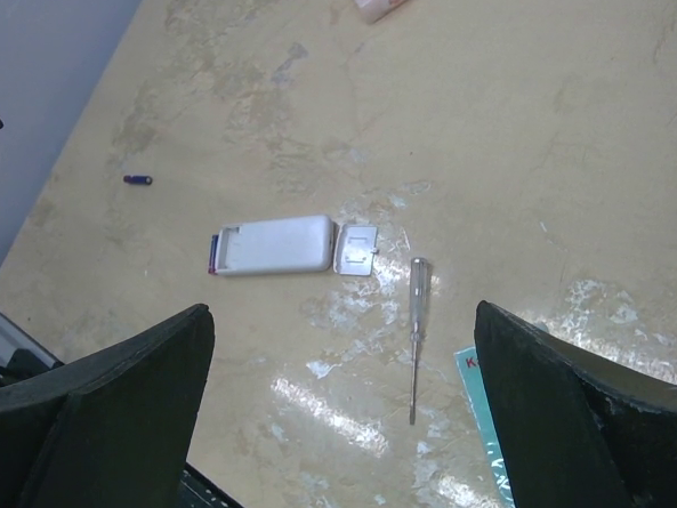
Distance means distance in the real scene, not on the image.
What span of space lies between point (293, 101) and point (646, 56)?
340mm

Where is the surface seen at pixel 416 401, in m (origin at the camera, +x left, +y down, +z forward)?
(-0.063, 0.120, 0.362)

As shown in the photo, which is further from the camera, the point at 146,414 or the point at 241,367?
the point at 241,367

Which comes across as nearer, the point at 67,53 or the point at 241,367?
the point at 241,367

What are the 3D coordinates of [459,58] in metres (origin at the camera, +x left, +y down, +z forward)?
(-0.119, -0.191, 0.438)

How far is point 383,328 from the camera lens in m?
0.392

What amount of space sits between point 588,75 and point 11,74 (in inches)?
28.25

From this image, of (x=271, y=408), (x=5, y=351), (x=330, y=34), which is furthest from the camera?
(x=5, y=351)

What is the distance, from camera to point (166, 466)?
0.366 ft

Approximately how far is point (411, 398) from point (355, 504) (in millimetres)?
96

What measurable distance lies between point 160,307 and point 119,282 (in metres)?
0.081

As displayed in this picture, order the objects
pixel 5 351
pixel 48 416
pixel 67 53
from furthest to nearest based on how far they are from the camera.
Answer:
pixel 67 53 → pixel 5 351 → pixel 48 416

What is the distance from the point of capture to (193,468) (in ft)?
1.411

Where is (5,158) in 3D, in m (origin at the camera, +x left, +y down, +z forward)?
(0.482, -0.138, 0.651)

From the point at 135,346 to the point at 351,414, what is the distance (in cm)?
30.6

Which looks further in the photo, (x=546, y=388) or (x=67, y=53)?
(x=67, y=53)

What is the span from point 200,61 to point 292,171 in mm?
251

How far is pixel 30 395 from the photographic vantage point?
7.6 cm

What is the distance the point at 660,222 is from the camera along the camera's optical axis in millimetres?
325

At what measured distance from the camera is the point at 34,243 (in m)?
0.641

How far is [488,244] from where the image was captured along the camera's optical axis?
374 mm

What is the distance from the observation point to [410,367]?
372 millimetres

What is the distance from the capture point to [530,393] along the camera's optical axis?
10.0 cm
